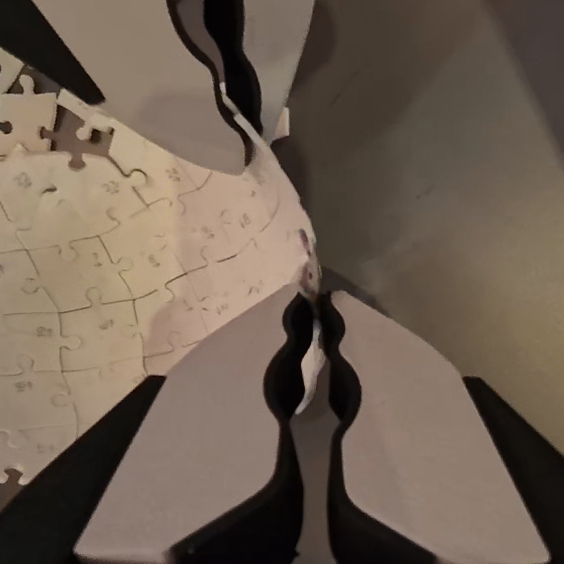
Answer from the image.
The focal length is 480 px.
From this vantage point, how far off is the spot at (x=326, y=552)? approx. 19.8 centimeters
I need to know which of the spot at (x=100, y=487) and the light table at (x=519, y=195) is farther from the camera. the light table at (x=519, y=195)
Does the spot at (x=159, y=416) or the spot at (x=429, y=157) sit farther from the camera? the spot at (x=429, y=157)
How far would I have to move to get from the light table at (x=519, y=195) to the spot at (x=159, y=416) in a straight line? approx. 14.7 centimeters
Measure how much further back the spot at (x=168, y=270) is relative to the spot at (x=56, y=76). approx. 9.6 centimeters
